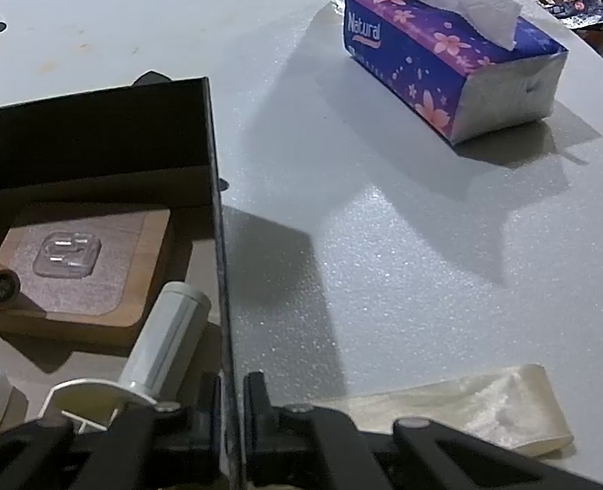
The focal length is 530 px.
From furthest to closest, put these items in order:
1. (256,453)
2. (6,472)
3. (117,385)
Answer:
(117,385) → (256,453) → (6,472)

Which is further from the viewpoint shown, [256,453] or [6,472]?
[256,453]

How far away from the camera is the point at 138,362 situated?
6.60 inches

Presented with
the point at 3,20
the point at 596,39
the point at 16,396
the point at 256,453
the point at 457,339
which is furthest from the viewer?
the point at 596,39

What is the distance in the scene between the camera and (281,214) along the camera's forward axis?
24.4 centimetres

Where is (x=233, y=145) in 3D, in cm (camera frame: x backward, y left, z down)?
(-27.9, 3.6, -5.3)

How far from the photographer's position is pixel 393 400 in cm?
18.1

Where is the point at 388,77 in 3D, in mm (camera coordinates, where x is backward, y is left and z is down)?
(-310, -55, -101)

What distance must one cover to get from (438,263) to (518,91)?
0.118 meters

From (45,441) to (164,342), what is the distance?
0.338 feet

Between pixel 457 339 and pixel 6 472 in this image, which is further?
pixel 457 339

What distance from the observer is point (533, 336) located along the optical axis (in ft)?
0.664

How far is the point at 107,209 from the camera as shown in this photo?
0.219 m

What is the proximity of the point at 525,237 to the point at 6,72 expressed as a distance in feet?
1.214

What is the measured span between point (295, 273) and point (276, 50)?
198mm

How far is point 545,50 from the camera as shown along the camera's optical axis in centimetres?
26.2

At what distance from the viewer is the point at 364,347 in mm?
198

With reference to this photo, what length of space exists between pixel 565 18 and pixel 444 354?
63.12 inches

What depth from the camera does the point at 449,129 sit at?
27.2 centimetres

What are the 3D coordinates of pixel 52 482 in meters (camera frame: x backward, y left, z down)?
(-0.066, 0.036, 0.035)

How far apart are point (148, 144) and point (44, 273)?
69 mm

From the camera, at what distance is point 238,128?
290mm
